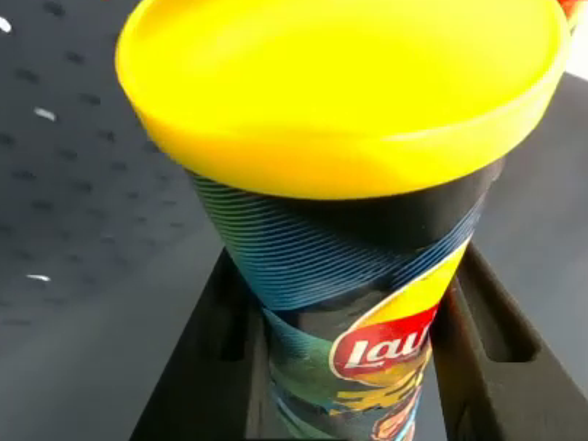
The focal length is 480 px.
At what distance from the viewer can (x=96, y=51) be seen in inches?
10.50

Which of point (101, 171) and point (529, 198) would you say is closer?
point (101, 171)

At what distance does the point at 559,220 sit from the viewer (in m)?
0.36

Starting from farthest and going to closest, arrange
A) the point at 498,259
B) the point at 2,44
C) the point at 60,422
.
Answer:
the point at 498,259
the point at 60,422
the point at 2,44

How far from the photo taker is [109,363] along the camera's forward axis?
0.30m

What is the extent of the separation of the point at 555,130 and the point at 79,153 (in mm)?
412

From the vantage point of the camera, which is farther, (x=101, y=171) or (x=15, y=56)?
(x=101, y=171)

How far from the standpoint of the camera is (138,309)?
32.8cm

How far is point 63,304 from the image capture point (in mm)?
326

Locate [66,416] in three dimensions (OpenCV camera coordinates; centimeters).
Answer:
(-13.4, 11.6, 27.8)

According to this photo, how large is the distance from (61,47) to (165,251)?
0.16 metres

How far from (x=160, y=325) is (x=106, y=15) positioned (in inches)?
7.47

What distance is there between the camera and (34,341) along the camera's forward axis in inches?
12.47

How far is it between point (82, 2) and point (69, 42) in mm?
22

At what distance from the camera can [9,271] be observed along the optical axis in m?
0.29

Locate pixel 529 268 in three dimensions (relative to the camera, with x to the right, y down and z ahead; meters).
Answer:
(0.168, 0.035, 0.332)

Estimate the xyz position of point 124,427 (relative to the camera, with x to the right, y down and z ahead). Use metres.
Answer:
(-0.097, 0.119, 0.271)

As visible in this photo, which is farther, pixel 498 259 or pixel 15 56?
pixel 498 259

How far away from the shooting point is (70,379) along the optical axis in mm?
295

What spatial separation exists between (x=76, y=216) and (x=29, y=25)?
114mm

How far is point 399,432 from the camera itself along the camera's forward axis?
0.12 meters

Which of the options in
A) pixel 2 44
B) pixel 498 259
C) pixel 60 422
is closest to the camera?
pixel 2 44

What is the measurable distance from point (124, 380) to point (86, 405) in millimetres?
24
